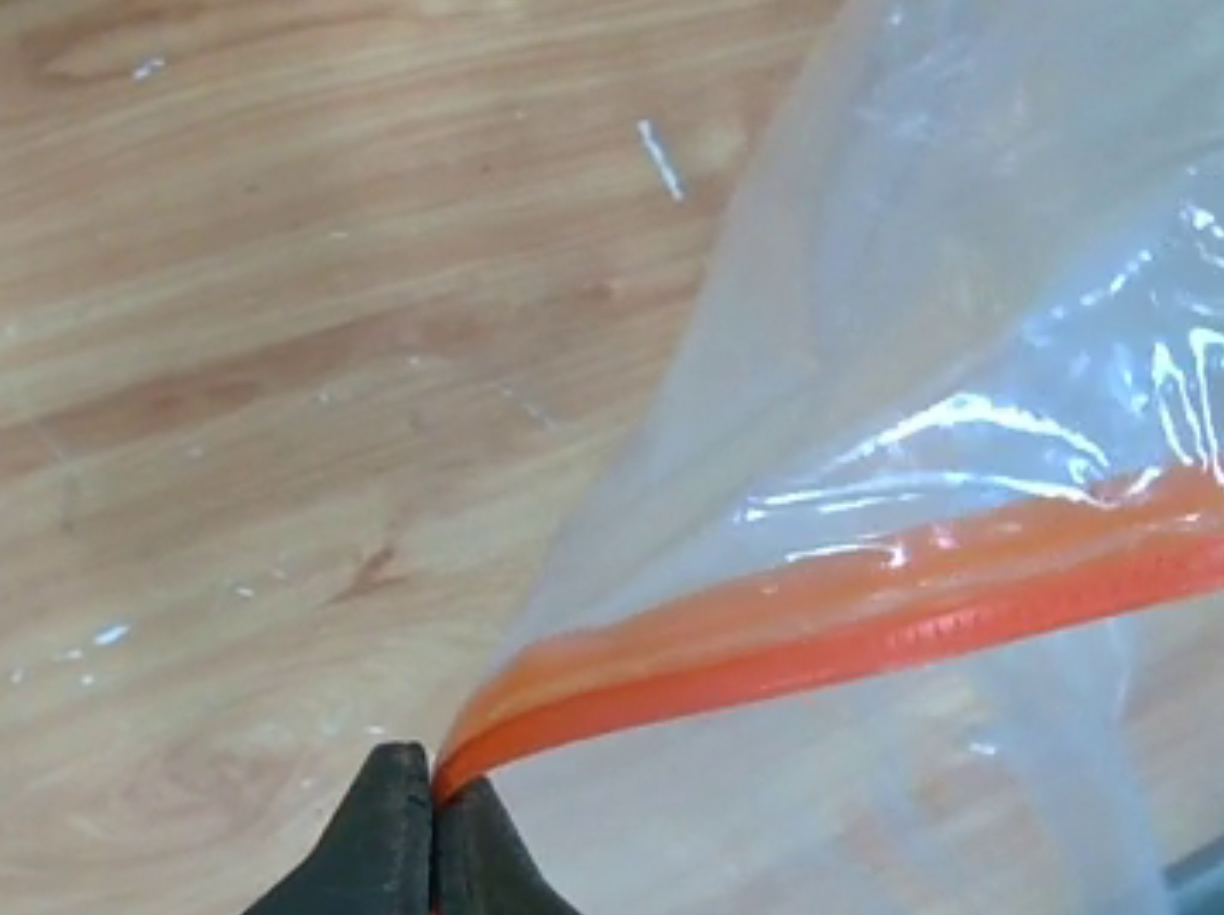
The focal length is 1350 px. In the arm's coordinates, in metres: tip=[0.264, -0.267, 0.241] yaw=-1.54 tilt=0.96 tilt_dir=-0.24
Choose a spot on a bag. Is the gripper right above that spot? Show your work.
Bag: pixel (1054, 745)
Going straight down, the gripper lands at: (149, 721)
Gap right in the picture ~ 0.317 m
Gap up in the picture ~ -0.006 m
Picture right, in the arm's axes = (cos(yaw), sin(yaw)) = (cos(-1.54), sin(-1.54)) = (0.031, -1.000)
Picture up, in the arm's axes = (-sin(yaw), cos(yaw)) = (1.000, 0.031)
Move = gap right * picture right + gap up * picture up = 0.317 * (0.031, -1.000) + (-0.006) * (1.000, 0.031) = (0.004, -0.317) m
Goal = tip + move = (0.264, -0.267) + (0.004, -0.317) = (0.268, -0.584) m
Length of the move = sqrt(0.004**2 + (-0.317)**2) = 0.317 m
Lined up (within 0.02 m)? 0.317 >= 0.02, so no
